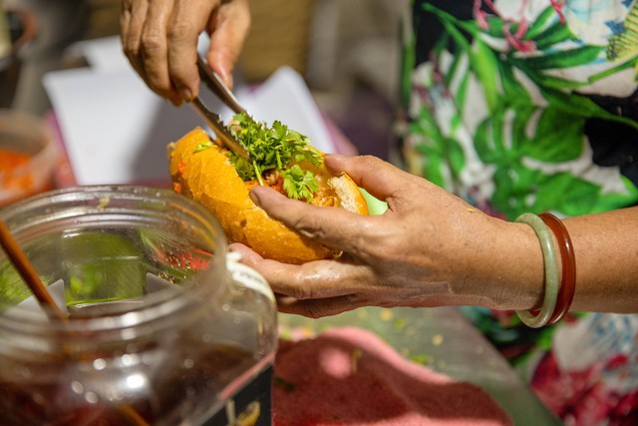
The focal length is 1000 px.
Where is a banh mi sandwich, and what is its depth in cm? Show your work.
Location: (264, 169)
Edge pixels: (168, 149), (366, 213)
Apparent size = √((366 − 168)² + (213 − 149)²) = 208 px
Physical size ≈ 14.0 cm
Distance = focal length × physical size ÷ apparent size = 1000 × 14.0 ÷ 208 = 67.3 cm
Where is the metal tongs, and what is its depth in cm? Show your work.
Location: (215, 117)
Edge pixels: (199, 54), (245, 159)
Apparent size = √((245 − 199)² + (159 − 54)²) = 115 px
Physical size ≈ 8.5 cm
Distance = focal length × physical size ÷ apparent size = 1000 × 8.5 ÷ 115 = 73.9 cm
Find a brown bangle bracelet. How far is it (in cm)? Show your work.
Location: (565, 266)
Edge pixels: (557, 217), (564, 315)
Apparent size = √((564 − 557)² + (315 − 217)²) = 98 px
Physical size ≈ 6.4 cm
Distance = focal length × physical size ÷ apparent size = 1000 × 6.4 ÷ 98 = 65.3 cm
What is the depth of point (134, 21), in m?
0.762
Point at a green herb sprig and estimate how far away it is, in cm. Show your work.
Location: (275, 155)
Edge pixels: (232, 125), (318, 186)
Apparent size = √((318 − 232)² + (186 − 125)²) = 105 px
Physical size ≈ 7.1 cm
Distance = focal length × physical size ÷ apparent size = 1000 × 7.1 ÷ 105 = 67.6 cm
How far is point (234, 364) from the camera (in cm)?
56.5
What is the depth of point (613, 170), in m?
0.799
